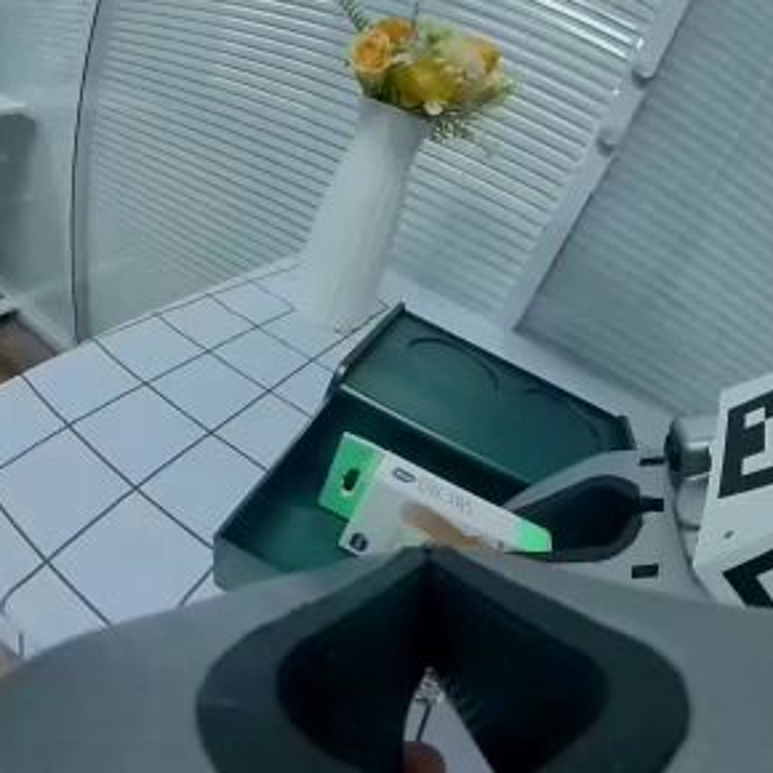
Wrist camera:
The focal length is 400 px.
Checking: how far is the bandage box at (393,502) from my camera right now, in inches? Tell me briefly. Seen from the camera, the bandage box at (393,502) lies at a depth of 7.8 inches.
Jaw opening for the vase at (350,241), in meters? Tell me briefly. From the image, the width of the vase at (350,241) is estimated at 0.078 meters.
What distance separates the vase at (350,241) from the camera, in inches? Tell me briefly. The vase at (350,241) has a depth from the camera of 15.4 inches.
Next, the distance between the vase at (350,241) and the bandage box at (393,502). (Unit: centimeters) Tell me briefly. The estimated distance from the bandage box at (393,502) to the vase at (350,241) is 27.8 centimeters.
